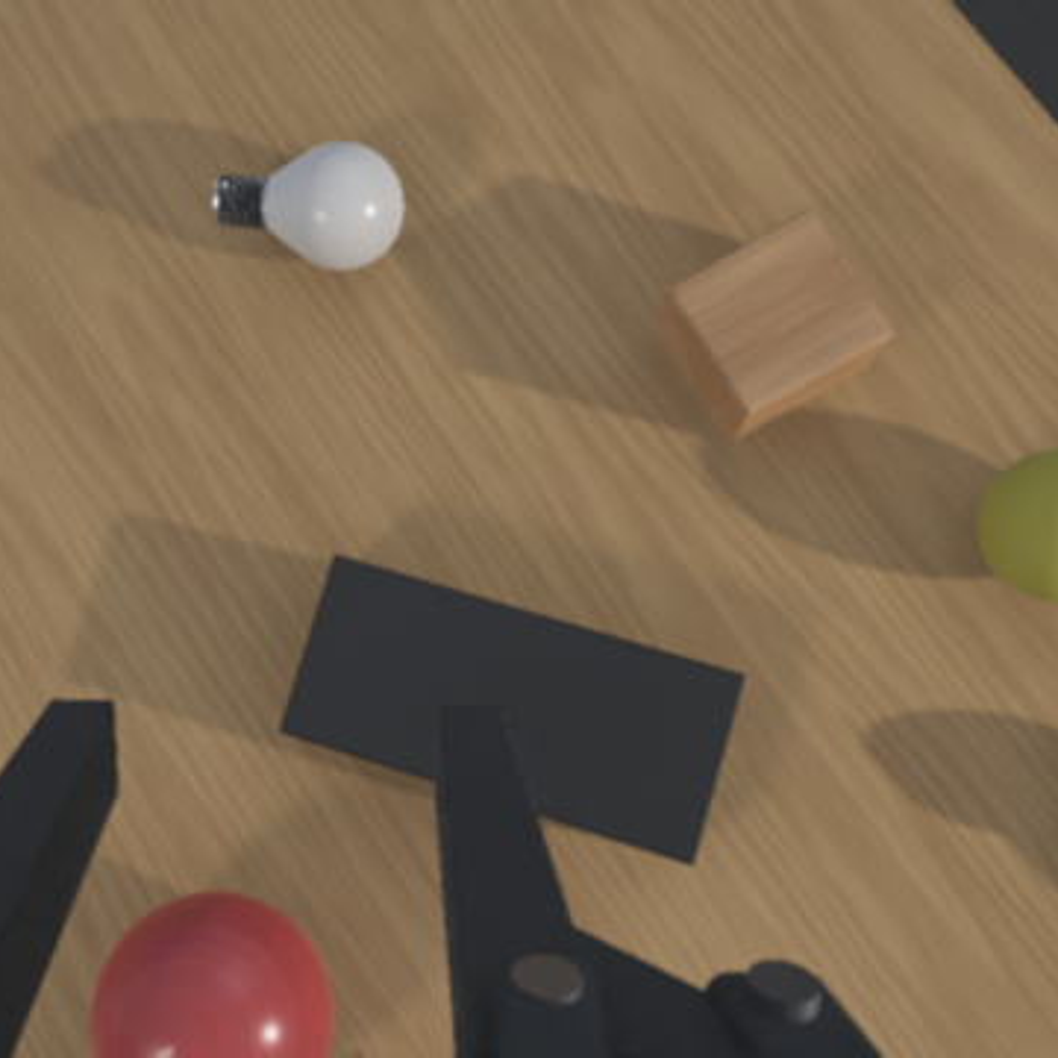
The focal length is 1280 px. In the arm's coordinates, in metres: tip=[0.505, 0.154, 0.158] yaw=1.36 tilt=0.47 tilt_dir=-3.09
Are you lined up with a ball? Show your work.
Ball: pixel (213, 985)
Where the gripper would land: (447, 738)
Error right in the image: about -0.057 m
Error up in the image: about -0.063 m
Image right, in the arm's axes = (cos(yaw), sin(yaw)) = (cos(1.36), sin(1.36)) = (0.209, 0.978)
Image up, in the arm's axes = (-sin(yaw), cos(yaw)) = (-0.978, 0.209)
Move = error right * image right + error up * image up = -0.057 * (0.209, 0.978) + (-0.063) * (-0.978, 0.209) = (0.050, -0.069) m
New position = tip + move = (0.505, 0.154) + (0.050, -0.069) = (0.555, 0.085) m
Length of the move = sqrt(0.050^2 + (-0.069)^2) = 0.085 m
Lined up (within 0.02 m)? 0.085 >= 0.02, so no
